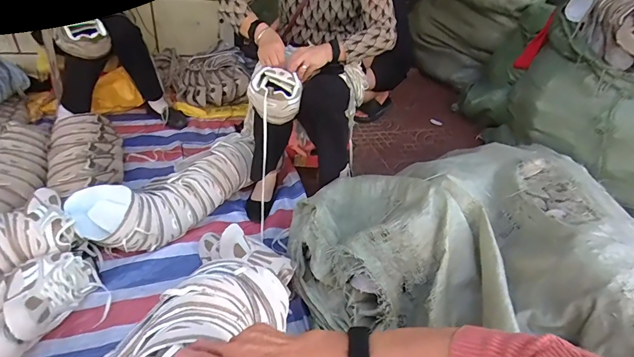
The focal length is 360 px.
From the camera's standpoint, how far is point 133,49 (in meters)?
1.347

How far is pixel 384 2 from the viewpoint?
100.9cm

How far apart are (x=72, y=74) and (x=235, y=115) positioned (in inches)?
25.06

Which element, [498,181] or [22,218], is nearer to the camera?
[22,218]

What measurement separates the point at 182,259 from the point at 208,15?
122.7 centimetres

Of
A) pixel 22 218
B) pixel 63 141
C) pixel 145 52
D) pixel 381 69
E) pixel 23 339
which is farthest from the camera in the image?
pixel 381 69

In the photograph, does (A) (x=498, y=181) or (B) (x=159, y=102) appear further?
(B) (x=159, y=102)

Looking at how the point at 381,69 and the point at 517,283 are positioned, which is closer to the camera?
the point at 517,283

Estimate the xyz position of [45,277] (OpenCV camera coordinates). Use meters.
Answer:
(-0.604, 0.219, 0.800)

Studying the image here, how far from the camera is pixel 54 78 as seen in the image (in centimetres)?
138.5

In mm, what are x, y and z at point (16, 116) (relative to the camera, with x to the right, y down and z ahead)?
(-1153, -239, 1380)

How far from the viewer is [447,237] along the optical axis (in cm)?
83.2

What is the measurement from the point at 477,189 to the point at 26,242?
3.881 feet

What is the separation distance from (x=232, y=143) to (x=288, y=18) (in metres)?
0.447

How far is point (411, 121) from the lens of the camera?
1951 mm

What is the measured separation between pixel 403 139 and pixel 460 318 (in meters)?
1.026

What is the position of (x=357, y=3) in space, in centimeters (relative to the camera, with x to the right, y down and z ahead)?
(11.9, -50.9, 104.8)

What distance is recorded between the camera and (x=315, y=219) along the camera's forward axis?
0.937 meters

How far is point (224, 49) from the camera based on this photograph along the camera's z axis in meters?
1.818

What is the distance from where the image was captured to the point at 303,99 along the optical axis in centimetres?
102.0

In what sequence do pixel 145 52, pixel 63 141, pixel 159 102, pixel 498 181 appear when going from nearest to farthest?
pixel 498 181 → pixel 63 141 → pixel 145 52 → pixel 159 102

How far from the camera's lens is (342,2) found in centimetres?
104.2

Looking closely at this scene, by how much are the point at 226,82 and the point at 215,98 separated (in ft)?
0.298
